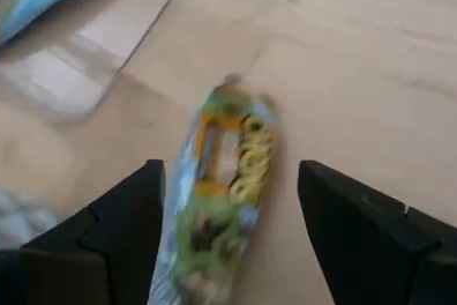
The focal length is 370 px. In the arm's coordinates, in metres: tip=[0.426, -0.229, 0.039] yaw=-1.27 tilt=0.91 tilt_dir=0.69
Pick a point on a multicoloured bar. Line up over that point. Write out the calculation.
Multicoloured bar: pixel (224, 172)
Going straight down, the gripper lands at: (265, 198)
Gap right in the picture ≈ -0.013 m
Gap up in the picture ≈ 0.010 m
Picture right, in the arm's axes = (cos(yaw), sin(yaw)) = (cos(-1.27), sin(-1.27)) = (0.296, -0.955)
Picture up, in the arm's axes = (-sin(yaw), cos(yaw)) = (0.955, 0.296)
Move = gap right × picture right + gap up × picture up = -0.013 × (0.296, -0.955) + 0.010 × (0.955, 0.296) = (0.006, 0.015) m
Goal = tip + move = (0.426, -0.229) + (0.006, 0.015) = (0.432, -0.214) m
Length of the move = √(0.006² + 0.015²) = 0.016 m
Lined up before moving (within 0.02 m)? 0.016 < 0.02, so yes
